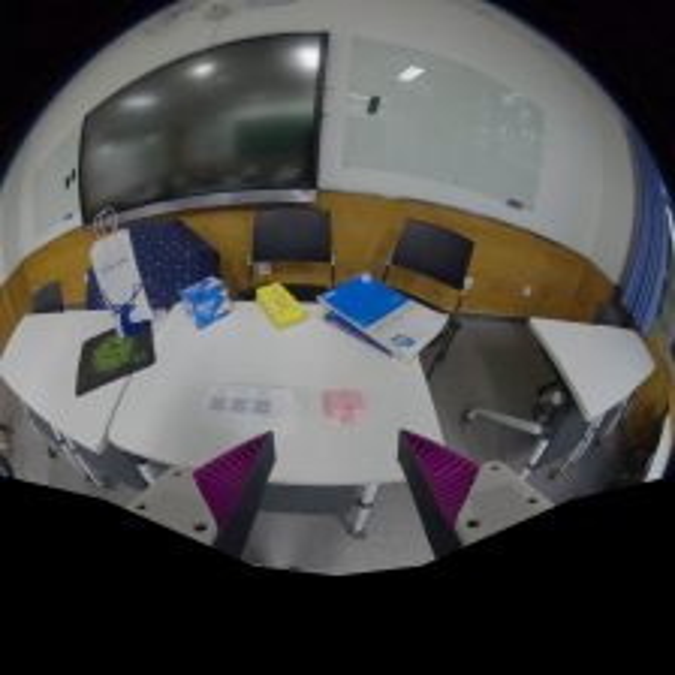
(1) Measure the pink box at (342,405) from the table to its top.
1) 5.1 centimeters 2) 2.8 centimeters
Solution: 2
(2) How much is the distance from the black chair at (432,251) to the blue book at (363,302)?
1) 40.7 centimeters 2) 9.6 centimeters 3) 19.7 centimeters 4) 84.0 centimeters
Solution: 4
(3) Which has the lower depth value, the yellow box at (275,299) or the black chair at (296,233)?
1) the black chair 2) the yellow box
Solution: 2
